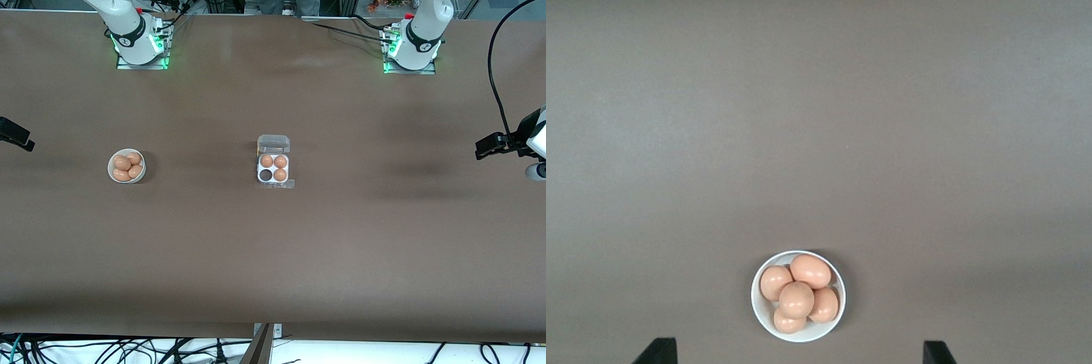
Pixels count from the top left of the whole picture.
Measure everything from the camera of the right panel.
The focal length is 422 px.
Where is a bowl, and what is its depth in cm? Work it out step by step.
Location: (799, 334)
Edges: (750, 296), (845, 296)
Size in pixels = 845 - 750 = 95 px
True size ≈ 12.3 cm
Depth = focal length * true size / size in pixels = 422 * 12.3 / 95 = 54.6 cm
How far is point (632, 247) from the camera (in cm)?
58.0
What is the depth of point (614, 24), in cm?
55.2
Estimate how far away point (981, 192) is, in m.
0.553
